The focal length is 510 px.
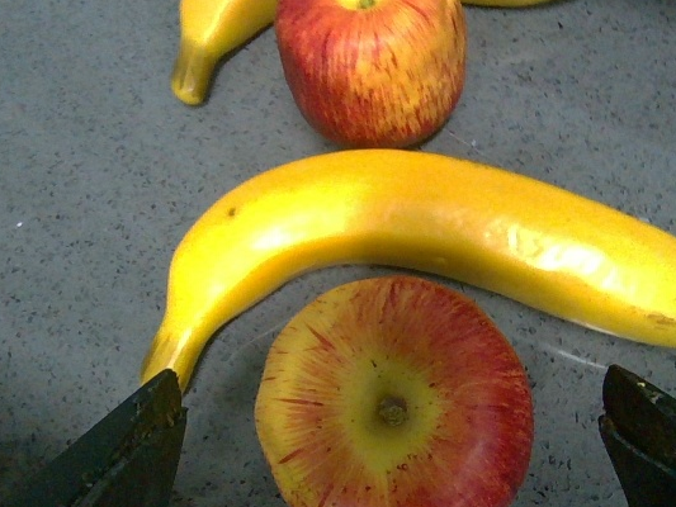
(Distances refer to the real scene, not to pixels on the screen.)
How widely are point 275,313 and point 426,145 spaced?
0.093m

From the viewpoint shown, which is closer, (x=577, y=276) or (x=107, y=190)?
(x=577, y=276)

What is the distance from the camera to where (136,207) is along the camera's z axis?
227 mm

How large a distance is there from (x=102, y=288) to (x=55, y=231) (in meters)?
0.042

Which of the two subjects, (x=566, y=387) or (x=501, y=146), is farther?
(x=501, y=146)

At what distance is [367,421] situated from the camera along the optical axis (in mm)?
114

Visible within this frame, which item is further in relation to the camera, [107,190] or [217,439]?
[107,190]

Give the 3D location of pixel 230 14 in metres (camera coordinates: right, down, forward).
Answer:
(-0.051, -0.112, 0.239)

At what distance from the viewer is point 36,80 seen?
0.276 metres

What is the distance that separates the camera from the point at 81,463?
6.9cm

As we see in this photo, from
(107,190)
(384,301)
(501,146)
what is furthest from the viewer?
(107,190)

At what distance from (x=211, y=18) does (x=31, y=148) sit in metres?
0.112

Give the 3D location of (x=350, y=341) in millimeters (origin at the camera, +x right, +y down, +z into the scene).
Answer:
(3, 21, 120)

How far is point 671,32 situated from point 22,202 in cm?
30.4

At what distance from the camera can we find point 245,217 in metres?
0.174

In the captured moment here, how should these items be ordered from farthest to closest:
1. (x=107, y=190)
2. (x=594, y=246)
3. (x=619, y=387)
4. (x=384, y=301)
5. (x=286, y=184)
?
(x=107, y=190), (x=286, y=184), (x=594, y=246), (x=384, y=301), (x=619, y=387)

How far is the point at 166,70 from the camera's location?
0.262 metres

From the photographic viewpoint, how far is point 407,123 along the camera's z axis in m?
0.184

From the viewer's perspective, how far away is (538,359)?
17.2 cm

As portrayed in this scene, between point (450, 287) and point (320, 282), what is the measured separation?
5.0 cm

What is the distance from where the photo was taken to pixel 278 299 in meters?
0.197

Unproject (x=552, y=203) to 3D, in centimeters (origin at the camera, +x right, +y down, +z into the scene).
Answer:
(6.6, -1.5, 15.6)

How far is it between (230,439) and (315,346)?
8.0 centimetres
